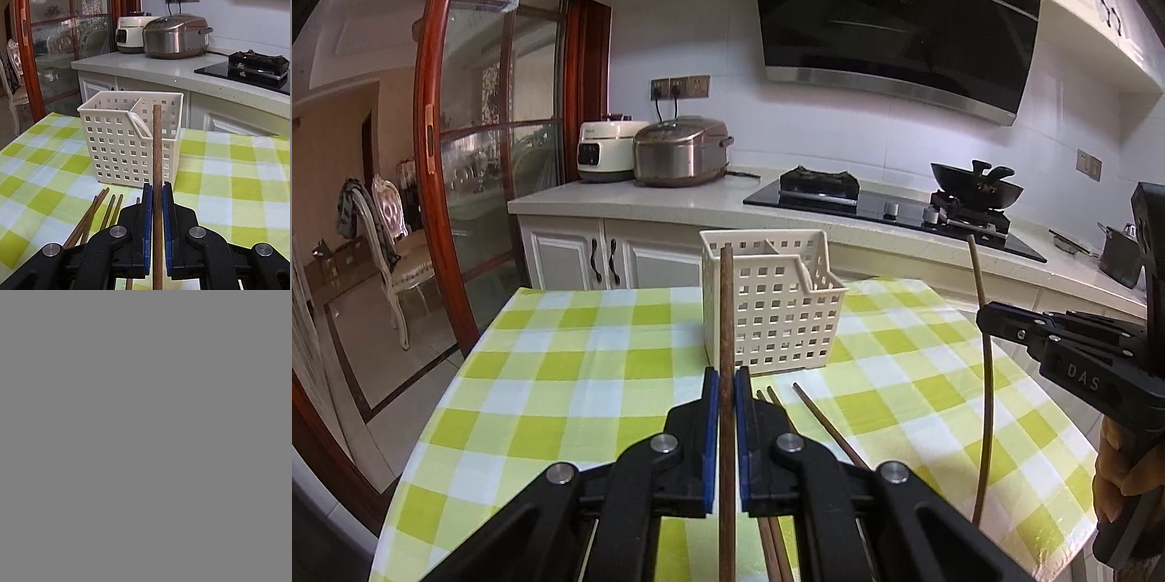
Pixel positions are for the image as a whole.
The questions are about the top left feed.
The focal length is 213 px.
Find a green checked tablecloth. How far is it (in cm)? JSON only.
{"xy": [241, 187], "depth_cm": 35.1}
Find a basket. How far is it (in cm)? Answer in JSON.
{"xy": [131, 142], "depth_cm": 31.2}
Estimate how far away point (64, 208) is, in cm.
32.0
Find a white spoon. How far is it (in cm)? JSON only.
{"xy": [138, 121], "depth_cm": 29.1}
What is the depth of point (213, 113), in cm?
64.4
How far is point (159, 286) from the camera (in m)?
0.098
